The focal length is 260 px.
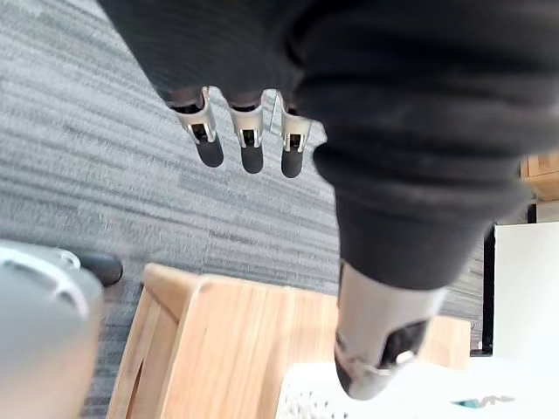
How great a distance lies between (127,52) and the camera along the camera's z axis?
553 mm

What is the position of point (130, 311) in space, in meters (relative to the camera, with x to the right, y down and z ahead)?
(-0.308, 0.183, 0.520)

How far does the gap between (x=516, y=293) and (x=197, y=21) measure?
157.1 centimetres

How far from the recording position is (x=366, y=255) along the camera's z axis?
67 mm

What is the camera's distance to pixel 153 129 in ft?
1.84

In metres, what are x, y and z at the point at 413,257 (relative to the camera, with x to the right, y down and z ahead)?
(0.029, 0.009, 0.060)

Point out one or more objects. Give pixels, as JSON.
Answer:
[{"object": "stool", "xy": [227, 350]}]

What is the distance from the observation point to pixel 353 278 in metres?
0.07

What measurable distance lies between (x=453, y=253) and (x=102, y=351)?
0.62 meters

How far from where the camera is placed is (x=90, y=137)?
1.665ft

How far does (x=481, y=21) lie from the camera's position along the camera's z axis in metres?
0.04

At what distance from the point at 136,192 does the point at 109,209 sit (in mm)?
57

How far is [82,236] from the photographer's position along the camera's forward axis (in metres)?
0.49

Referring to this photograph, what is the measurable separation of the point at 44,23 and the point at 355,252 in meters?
0.74

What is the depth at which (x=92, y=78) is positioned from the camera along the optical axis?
518 mm

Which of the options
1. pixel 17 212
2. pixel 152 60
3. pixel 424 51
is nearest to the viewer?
pixel 424 51

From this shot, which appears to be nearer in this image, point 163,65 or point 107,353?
point 163,65

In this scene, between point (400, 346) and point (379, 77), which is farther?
point (400, 346)
